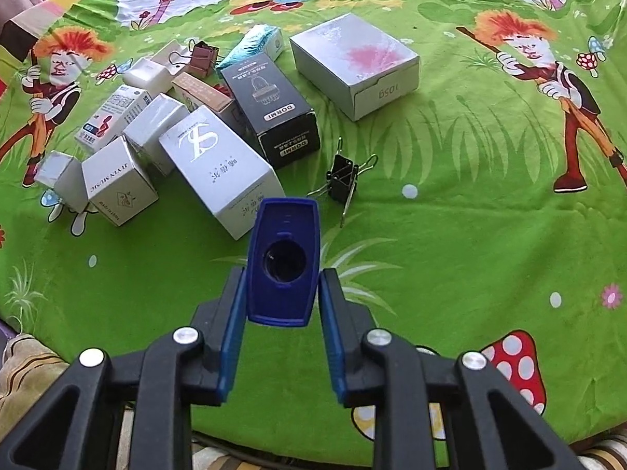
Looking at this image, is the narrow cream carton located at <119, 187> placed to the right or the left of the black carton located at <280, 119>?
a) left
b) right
a
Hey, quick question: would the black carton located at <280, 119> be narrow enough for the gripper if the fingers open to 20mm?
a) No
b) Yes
a
